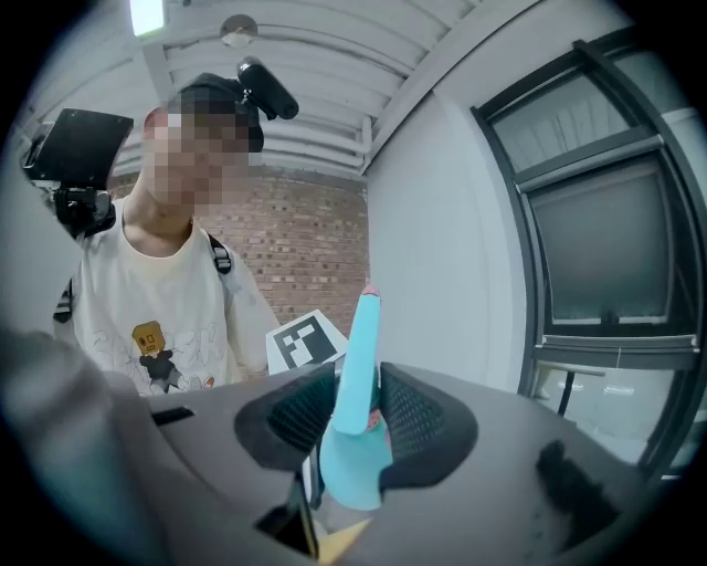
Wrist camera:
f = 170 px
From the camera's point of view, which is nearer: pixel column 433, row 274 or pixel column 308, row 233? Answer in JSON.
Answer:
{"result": "pixel column 433, row 274"}
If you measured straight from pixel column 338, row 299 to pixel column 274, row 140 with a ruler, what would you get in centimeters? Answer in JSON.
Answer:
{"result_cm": 145}
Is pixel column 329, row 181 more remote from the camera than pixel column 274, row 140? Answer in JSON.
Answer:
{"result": true}
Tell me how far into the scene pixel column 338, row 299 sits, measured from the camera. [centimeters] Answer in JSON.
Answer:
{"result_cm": 143}
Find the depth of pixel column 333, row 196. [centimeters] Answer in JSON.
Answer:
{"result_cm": 146}
